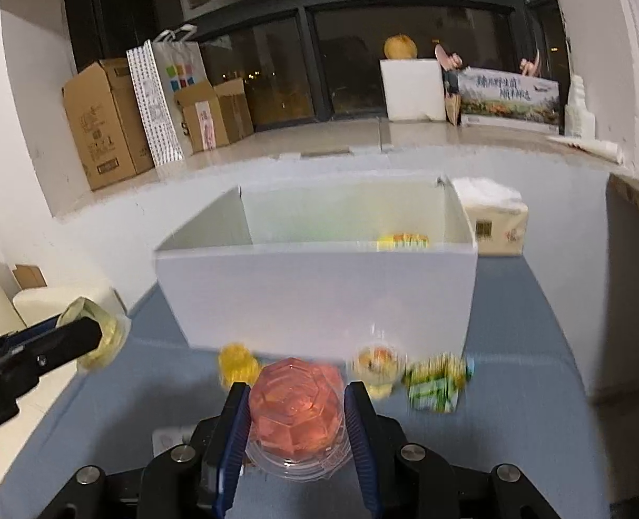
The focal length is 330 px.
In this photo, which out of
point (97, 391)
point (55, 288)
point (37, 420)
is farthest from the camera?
point (55, 288)

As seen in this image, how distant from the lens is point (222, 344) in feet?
1.056

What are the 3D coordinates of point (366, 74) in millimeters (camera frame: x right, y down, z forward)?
(165, -620, 944)

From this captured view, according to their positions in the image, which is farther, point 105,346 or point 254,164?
point 254,164

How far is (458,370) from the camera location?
0.734 feet

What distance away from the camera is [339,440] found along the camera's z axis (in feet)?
0.354

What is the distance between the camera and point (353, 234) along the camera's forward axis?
441 millimetres

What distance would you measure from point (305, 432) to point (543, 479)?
0.666ft

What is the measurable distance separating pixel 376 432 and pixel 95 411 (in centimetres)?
33.3

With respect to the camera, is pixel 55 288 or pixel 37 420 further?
pixel 55 288

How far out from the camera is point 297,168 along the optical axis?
564mm

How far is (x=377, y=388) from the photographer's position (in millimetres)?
248

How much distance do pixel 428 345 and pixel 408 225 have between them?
19.9 cm

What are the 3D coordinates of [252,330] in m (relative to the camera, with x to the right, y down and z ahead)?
(-0.064, 0.067, 0.296)

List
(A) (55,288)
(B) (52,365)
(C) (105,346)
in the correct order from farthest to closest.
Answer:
(A) (55,288) → (C) (105,346) → (B) (52,365)

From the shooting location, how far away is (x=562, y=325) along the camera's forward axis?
609 millimetres

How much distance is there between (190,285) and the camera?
0.282 meters

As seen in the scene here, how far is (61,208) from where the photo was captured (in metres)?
0.759

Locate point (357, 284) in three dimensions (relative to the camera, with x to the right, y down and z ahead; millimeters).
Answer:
(29, 19, 241)

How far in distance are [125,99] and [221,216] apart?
68.8cm

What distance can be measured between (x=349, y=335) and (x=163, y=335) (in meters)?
0.240

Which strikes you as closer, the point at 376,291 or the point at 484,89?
the point at 376,291

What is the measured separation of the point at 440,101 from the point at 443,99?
0.045ft
